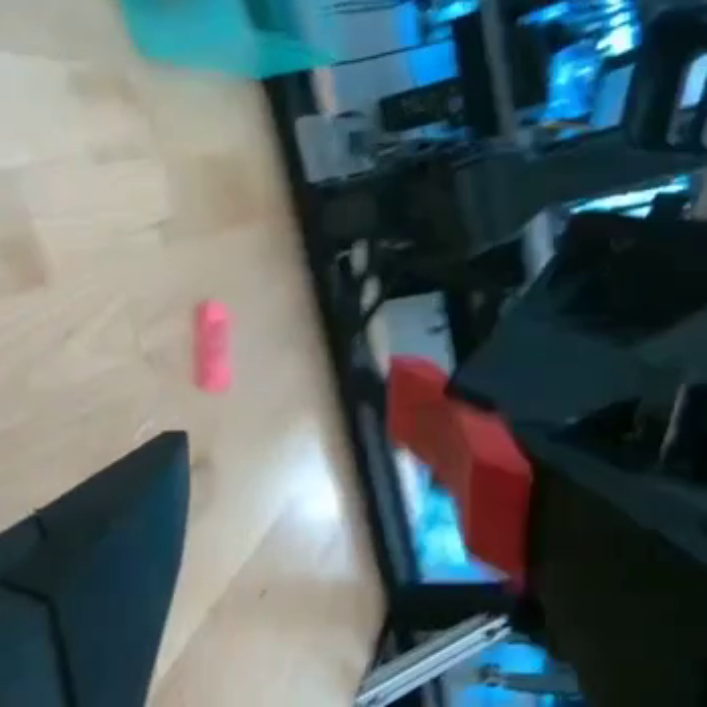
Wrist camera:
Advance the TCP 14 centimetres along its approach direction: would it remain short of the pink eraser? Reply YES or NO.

YES

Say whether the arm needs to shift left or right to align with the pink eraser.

left

